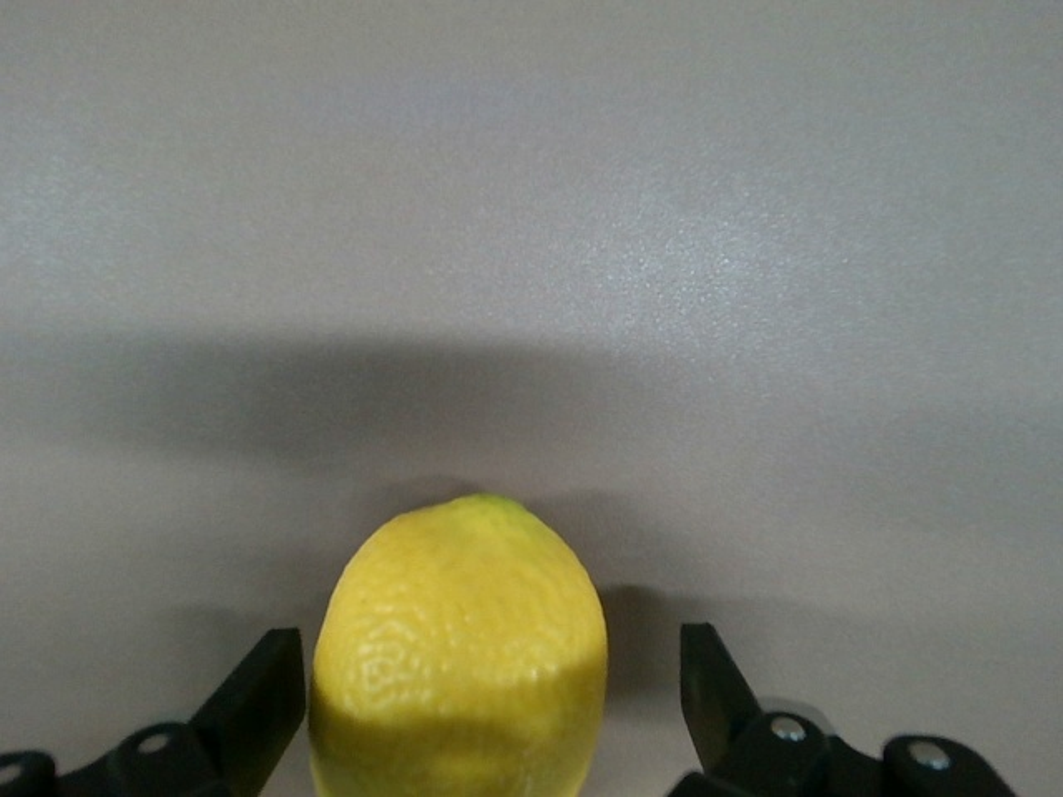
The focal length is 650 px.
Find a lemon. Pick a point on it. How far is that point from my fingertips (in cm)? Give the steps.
Where the fingertips would meet: pixel (493, 635), depth ≈ 16.4 cm
Lemon: pixel (459, 684), depth ≈ 11.4 cm
Ahead = object depth − fingertip depth = 11.4 − 16.4 = -5.0 cm
Right of the fingertips ≈ -0.3 cm
Down from the fingertips ≈ -0.9 cm
Distance = √(ahead² + right² + down²) = √((-5.0)² + (-0.3)² + (-0.9)²) = 5.1 cm
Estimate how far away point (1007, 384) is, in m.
0.153
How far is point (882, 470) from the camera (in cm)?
15.6
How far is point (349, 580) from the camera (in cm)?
13.2
